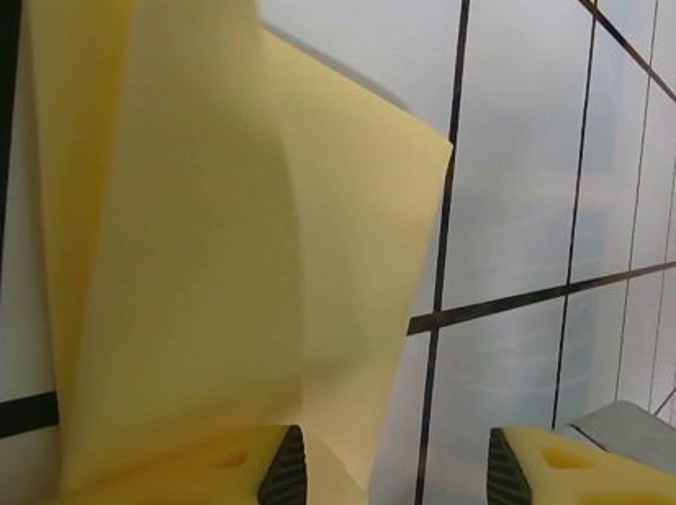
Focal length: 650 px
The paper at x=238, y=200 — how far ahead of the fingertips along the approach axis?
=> Close to 8 mm.
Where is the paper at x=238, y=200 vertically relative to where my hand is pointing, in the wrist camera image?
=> That's 37 mm up, gripper frame.
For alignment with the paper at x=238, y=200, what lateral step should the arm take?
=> Close to 21 mm left.
